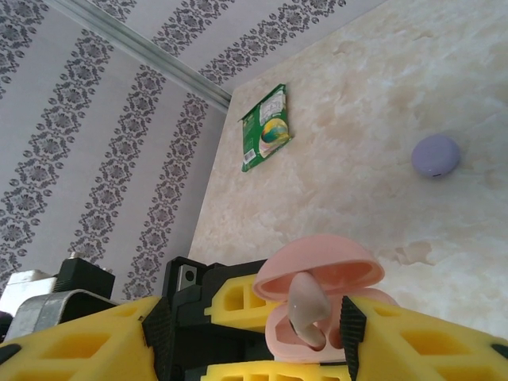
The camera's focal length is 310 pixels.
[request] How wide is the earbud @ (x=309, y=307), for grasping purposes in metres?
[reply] 0.013
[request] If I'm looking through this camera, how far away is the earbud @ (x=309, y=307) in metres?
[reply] 0.096
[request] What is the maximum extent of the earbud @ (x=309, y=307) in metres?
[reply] 0.024
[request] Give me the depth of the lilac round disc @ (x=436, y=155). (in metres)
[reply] 0.344
